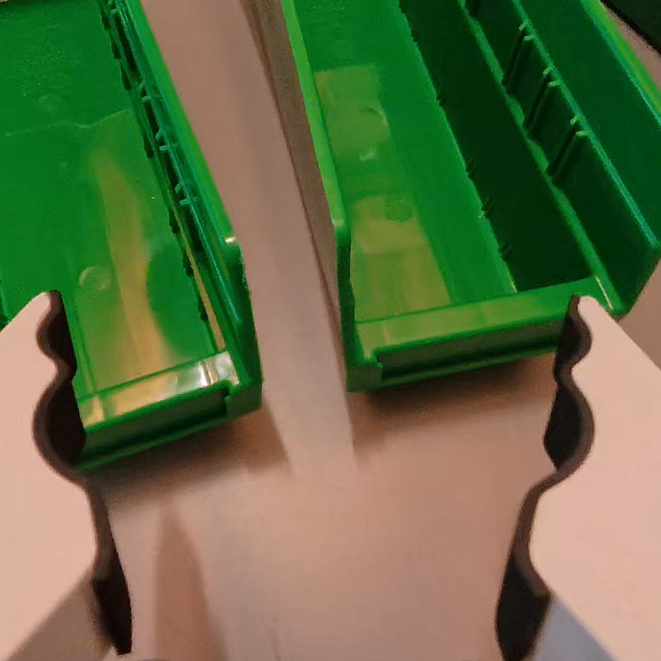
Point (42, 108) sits 30.9 centimetres from the camera.
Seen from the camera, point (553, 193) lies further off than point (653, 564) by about 15.9 centimetres.
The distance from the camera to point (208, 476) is 23.0 centimetres.
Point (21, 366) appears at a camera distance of 10.2 centimetres.
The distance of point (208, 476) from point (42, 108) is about 20.7 centimetres.
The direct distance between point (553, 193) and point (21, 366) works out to 19.3 centimetres.
